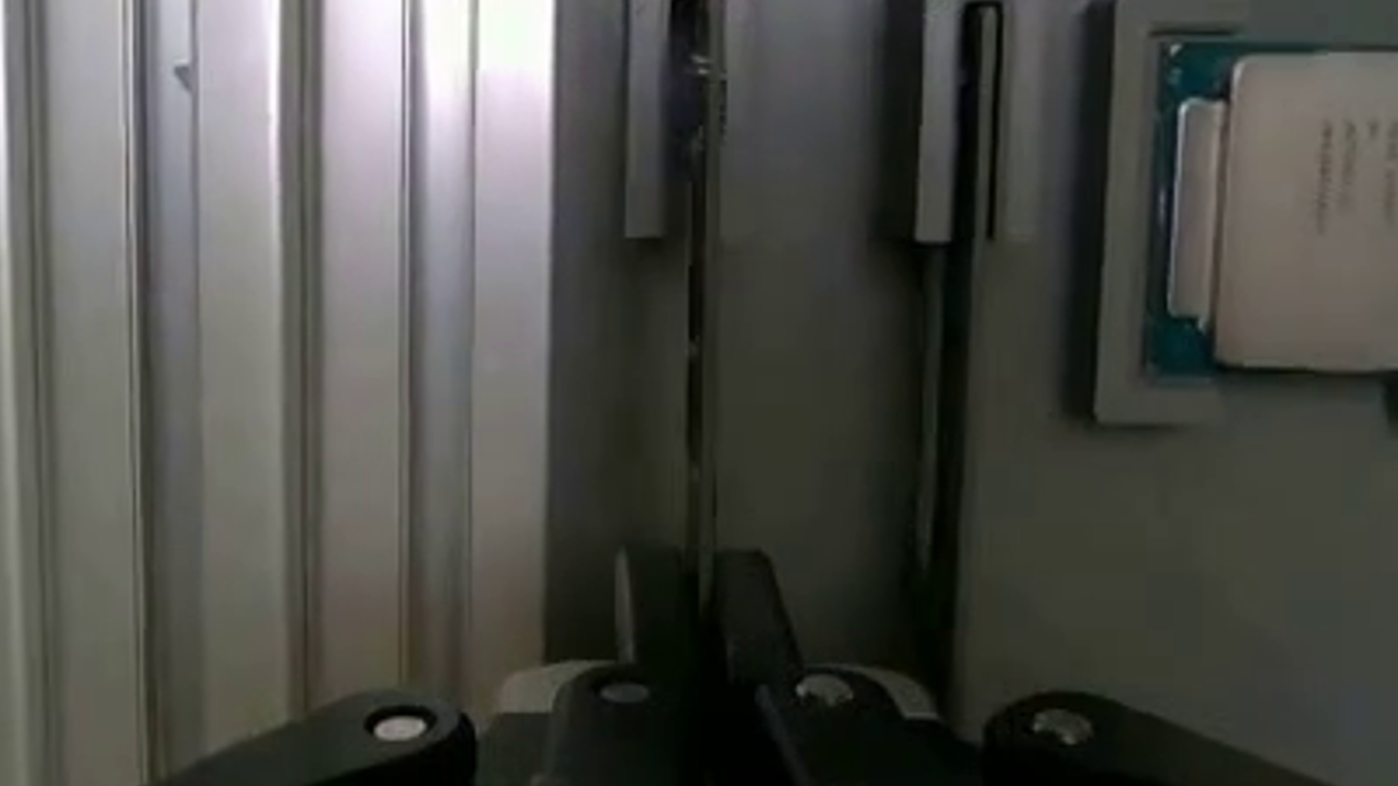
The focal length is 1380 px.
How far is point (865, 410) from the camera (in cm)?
19.8
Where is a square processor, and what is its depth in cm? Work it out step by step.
Position in the image: (1343, 193)
Endpoints: (1346, 372), (1354, 50)
Apparent size = sqrt((1354 - 1346)^2 + (372 - 50)^2) = 322 px
Actual size ≈ 4.3 cm
Distance = focal length * actual size / apparent size = 1380 * 4.3 / 322 = 18.4 cm
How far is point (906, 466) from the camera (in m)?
0.199
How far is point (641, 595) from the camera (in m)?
0.146
